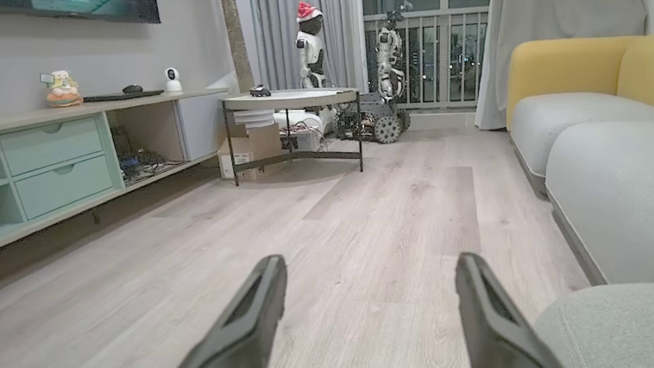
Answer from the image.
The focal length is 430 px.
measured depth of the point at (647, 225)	0.8 m
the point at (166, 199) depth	2.4 m
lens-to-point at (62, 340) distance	1.1 m
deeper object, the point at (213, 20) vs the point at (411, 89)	The point at (411, 89)
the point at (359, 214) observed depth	1.8 m
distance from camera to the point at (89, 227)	2.0 m
